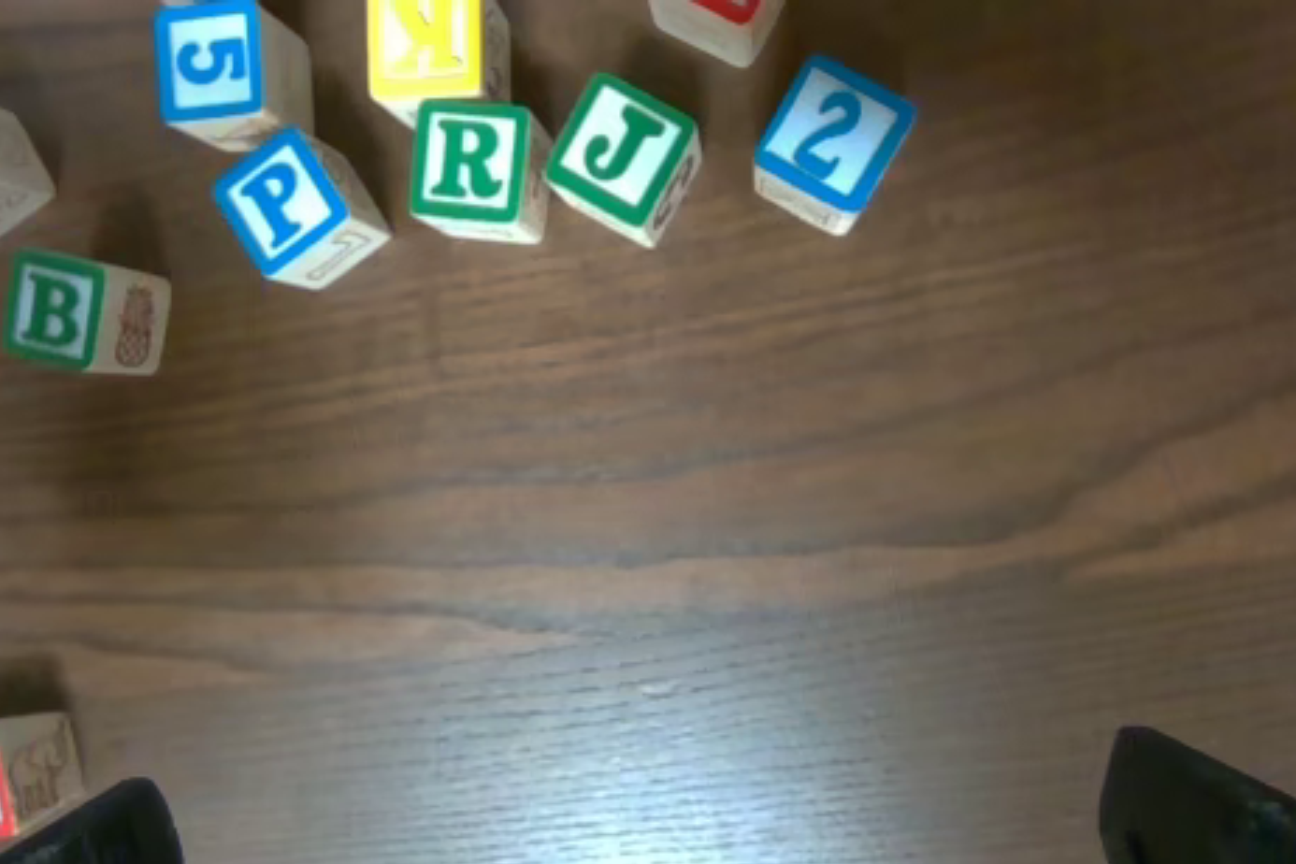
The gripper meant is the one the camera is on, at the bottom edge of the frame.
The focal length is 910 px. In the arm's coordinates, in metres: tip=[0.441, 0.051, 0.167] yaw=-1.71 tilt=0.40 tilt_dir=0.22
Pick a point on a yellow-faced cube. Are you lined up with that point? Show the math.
Yellow-faced cube: at (441, 46)
Spot straight below the gripper: (702, 587)
Offset right in the picture ≈ -0.065 m
Offset up in the picture ≈ 0.142 m
Picture right, in the arm's axes = (cos(yaw), sin(yaw)) = (cos(-1.71), sin(-1.71)) = (-0.139, -0.990)
Picture up, in the arm's axes = (-sin(yaw), cos(yaw)) = (0.990, -0.139)
Move = offset right × picture right + offset up × picture up = -0.065 × (-0.139, -0.990) + 0.142 × (0.990, -0.139) = (0.150, 0.045) m
Goal = tip + move = (0.441, 0.051) + (0.150, 0.045) = (0.591, 0.096) m
Distance to move = √(0.150² + 0.045²) = 0.157 m
Lined up (within 0.02 m)? 0.157 ≥ 0.02, so no
